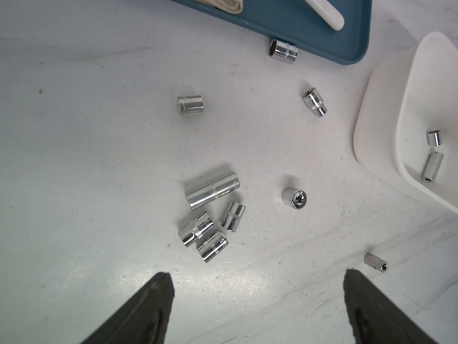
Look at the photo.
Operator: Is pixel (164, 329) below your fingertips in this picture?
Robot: yes
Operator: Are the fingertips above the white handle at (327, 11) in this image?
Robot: no
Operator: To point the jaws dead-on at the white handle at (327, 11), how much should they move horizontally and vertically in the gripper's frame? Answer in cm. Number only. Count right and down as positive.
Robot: [8.5, -12.6]
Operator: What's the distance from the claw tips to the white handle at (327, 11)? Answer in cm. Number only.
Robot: 25.4
